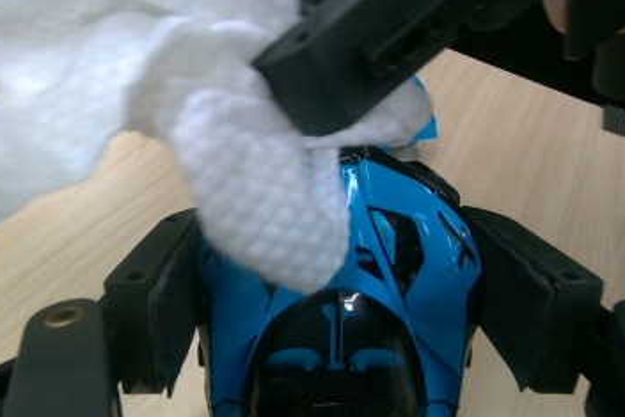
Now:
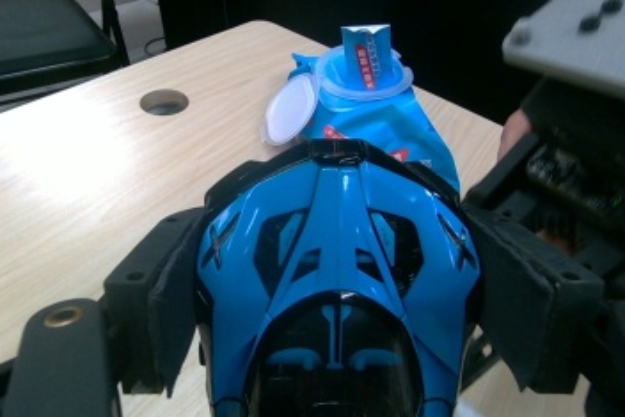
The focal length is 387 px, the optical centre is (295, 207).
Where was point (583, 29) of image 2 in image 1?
out of view
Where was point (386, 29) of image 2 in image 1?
out of view
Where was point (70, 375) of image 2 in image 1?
on the gripper
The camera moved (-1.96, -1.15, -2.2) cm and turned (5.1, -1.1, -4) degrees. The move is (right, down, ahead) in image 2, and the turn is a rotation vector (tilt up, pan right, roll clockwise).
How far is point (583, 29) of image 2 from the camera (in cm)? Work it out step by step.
Same point in image 1: out of view, so can't triangulate
Estimated depth ≈ 10.1 cm
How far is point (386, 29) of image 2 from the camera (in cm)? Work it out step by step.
Same point in image 1: out of view, so can't triangulate
Estimated depth ≈ 29.1 cm
